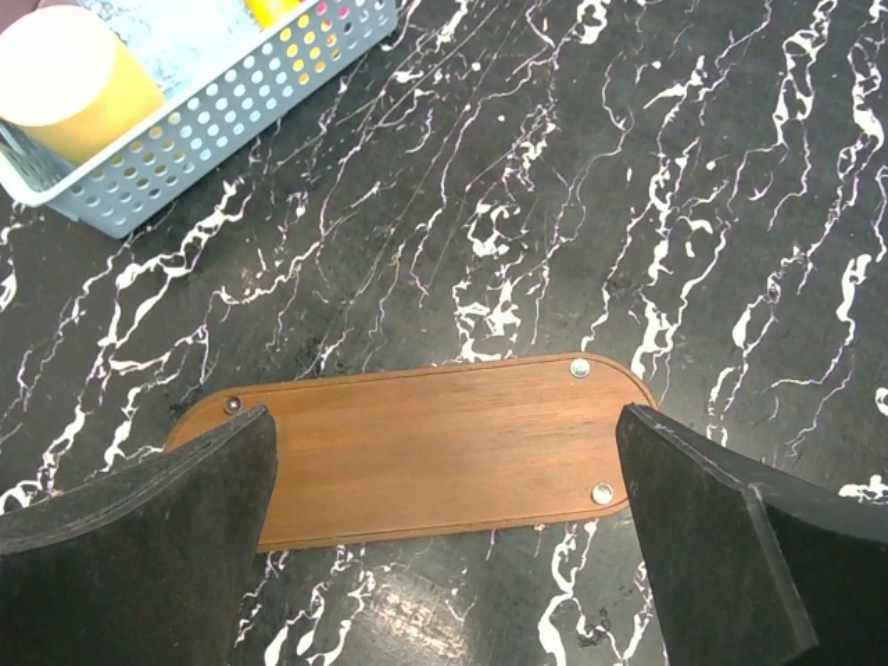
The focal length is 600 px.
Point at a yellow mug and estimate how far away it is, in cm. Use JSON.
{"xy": [60, 82], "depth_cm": 34.2}
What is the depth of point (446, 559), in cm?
37.6
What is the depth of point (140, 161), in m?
0.382
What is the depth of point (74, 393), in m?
0.409
